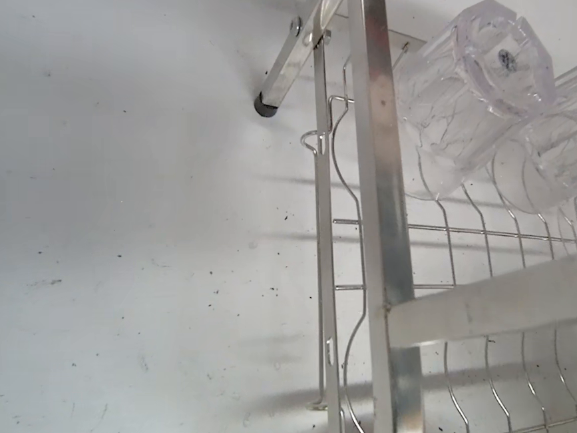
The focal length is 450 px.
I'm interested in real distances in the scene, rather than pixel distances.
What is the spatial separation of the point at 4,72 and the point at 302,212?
0.179 metres

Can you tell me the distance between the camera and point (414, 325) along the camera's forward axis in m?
0.126

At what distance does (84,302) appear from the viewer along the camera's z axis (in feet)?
0.829

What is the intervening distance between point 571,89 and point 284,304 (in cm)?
21.9

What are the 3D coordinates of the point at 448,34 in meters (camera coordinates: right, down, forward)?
(0.085, -0.090, 0.224)

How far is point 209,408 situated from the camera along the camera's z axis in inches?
10.11

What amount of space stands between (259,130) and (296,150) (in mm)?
28

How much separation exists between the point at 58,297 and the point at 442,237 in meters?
0.255

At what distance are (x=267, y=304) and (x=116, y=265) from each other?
8.6 cm

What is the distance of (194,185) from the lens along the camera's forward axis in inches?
11.38

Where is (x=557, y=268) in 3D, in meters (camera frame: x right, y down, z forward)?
(0.054, 0.010, 0.082)

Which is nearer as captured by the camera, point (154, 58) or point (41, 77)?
point (41, 77)

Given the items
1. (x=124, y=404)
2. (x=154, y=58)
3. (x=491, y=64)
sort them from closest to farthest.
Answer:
1. (x=491, y=64)
2. (x=124, y=404)
3. (x=154, y=58)

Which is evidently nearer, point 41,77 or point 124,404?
point 124,404

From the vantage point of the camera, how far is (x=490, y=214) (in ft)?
1.217

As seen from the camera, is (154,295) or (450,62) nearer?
(450,62)

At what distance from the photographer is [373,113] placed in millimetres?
160

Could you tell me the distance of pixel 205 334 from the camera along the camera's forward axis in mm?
266

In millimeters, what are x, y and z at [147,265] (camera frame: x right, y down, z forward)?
(-75, 25, 267)

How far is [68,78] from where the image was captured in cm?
28.2

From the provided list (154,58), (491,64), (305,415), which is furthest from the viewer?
(154,58)

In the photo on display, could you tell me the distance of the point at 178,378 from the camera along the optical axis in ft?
0.840

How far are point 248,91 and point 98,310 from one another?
159 mm
